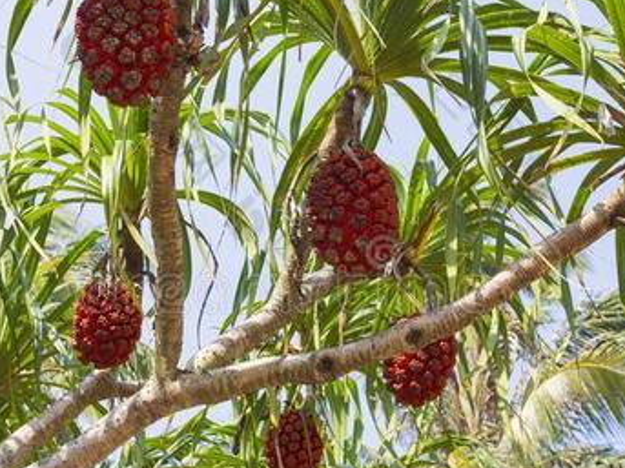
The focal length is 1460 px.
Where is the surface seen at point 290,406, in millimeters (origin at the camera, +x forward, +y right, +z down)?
(3144, -47, 374)

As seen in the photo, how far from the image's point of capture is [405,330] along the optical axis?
230 cm

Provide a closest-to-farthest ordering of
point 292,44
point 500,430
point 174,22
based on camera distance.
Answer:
point 174,22
point 292,44
point 500,430

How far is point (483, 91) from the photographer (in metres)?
2.04

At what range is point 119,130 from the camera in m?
2.75

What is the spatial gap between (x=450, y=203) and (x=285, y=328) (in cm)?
50

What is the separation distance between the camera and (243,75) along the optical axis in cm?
220

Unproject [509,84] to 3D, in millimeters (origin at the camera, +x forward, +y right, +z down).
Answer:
(2540, 342, -259)

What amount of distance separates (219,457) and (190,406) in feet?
3.80

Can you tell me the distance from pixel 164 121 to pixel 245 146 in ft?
0.47

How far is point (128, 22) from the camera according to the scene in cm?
209

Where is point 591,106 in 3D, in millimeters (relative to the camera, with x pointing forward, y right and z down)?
(2429, 463, -212)

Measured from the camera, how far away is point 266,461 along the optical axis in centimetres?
335

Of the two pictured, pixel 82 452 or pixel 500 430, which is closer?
pixel 82 452

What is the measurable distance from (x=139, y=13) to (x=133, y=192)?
83cm

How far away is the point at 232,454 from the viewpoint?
3.72 metres

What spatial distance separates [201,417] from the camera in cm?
360

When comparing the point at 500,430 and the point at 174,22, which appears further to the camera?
the point at 500,430

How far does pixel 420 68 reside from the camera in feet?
8.05

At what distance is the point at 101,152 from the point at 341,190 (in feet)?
3.06

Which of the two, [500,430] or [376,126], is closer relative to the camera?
[376,126]

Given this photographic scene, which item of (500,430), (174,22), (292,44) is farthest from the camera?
(500,430)

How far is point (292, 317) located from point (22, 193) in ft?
2.56
